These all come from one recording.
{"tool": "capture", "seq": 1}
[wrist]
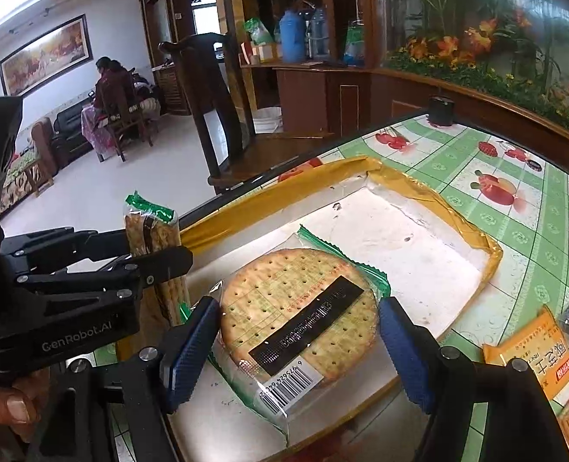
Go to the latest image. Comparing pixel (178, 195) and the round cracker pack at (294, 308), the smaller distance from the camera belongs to the round cracker pack at (294, 308).
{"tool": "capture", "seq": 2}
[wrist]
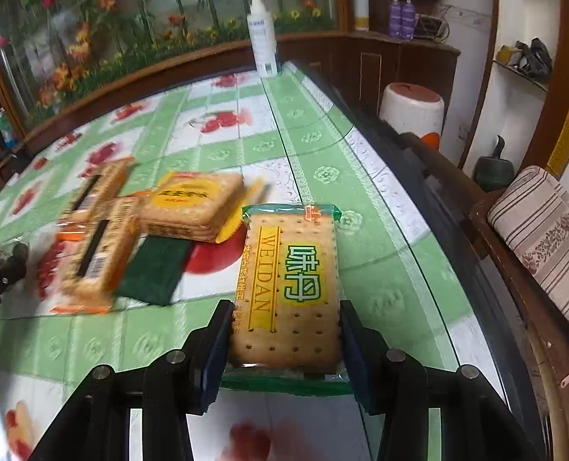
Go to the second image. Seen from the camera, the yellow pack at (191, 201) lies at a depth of 7.1 in.
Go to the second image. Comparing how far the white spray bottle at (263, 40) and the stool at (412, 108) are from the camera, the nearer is the white spray bottle.
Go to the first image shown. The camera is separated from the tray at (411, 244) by 9.2 in.
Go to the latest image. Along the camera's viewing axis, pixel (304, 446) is 3.8 in out.
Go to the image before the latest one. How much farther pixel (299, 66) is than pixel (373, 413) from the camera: 45.9 in.
